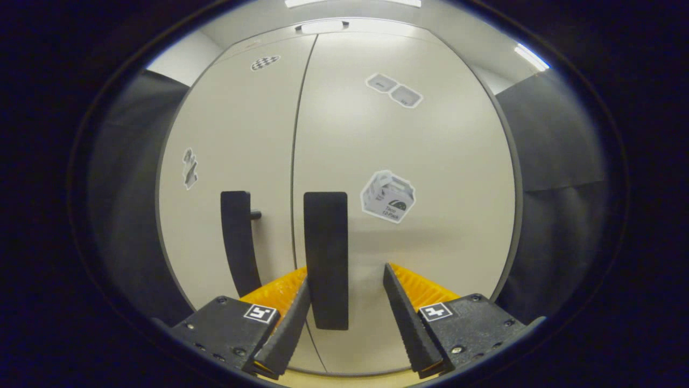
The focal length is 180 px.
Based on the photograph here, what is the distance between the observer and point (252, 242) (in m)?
0.119

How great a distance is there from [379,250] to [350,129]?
5.00 inches

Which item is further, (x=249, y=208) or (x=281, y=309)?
(x=249, y=208)

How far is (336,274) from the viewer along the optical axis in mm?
109

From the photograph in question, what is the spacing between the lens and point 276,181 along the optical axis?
0.151m

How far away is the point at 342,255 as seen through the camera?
0.358ft

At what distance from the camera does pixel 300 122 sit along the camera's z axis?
0.495ft

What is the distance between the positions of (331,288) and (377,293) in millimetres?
64

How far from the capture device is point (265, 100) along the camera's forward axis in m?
0.155

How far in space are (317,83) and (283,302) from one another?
0.751ft

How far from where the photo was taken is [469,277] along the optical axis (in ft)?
0.465

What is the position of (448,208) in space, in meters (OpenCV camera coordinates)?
(0.097, 0.011, 0.143)

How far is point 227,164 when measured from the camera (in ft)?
0.501

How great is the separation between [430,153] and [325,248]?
13.1 cm

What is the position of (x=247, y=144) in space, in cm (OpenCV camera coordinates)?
(-10.4, -6.5, 15.3)

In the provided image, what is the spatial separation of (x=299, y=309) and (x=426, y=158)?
0.559 feet

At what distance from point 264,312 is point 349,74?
0.248 meters

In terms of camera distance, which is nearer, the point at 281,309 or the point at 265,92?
the point at 281,309

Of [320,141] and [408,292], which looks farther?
[320,141]

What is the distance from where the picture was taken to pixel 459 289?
0.142 metres

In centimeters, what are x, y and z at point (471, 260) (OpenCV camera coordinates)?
(13.8, 7.7, 14.2)

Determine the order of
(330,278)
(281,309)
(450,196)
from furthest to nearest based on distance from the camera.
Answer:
(450,196), (330,278), (281,309)

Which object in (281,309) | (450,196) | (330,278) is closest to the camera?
(281,309)
